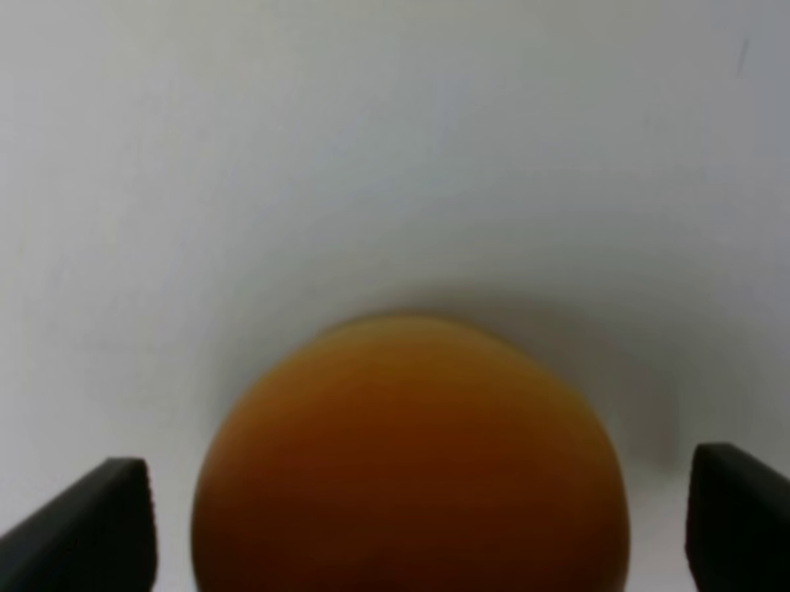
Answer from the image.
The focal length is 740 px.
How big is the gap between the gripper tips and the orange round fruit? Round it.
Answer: 2 cm
